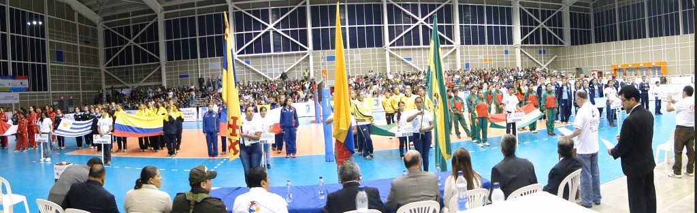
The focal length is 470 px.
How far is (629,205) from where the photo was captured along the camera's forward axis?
5281mm

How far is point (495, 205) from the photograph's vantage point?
2199 millimetres

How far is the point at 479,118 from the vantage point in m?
13.4

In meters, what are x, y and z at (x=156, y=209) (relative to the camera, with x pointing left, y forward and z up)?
(1.92, 4.75, -1.03)

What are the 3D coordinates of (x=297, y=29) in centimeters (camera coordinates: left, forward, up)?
(387, 3622, 587)

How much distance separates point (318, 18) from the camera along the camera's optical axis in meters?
36.2

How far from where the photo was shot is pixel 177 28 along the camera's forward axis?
3725 cm

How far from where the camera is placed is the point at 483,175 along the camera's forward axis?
9203 millimetres

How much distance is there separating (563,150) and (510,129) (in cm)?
904

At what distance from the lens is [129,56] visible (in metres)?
39.1

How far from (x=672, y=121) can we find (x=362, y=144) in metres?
12.0

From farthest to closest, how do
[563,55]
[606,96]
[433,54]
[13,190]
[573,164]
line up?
[563,55] > [606,96] > [13,190] > [433,54] > [573,164]

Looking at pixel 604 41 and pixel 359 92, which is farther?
pixel 604 41

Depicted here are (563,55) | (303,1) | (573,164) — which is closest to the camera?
(573,164)

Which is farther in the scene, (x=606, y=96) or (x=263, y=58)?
(x=263, y=58)

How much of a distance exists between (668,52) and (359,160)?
36.4 m

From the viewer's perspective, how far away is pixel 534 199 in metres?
2.21

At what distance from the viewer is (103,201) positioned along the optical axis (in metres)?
4.85

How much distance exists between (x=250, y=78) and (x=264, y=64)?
1587mm

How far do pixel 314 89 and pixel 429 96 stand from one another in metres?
23.5

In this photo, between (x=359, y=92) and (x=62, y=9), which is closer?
(x=359, y=92)

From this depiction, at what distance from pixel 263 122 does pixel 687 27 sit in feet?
129

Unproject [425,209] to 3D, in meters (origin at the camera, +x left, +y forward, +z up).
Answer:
(-0.73, 4.50, -0.98)
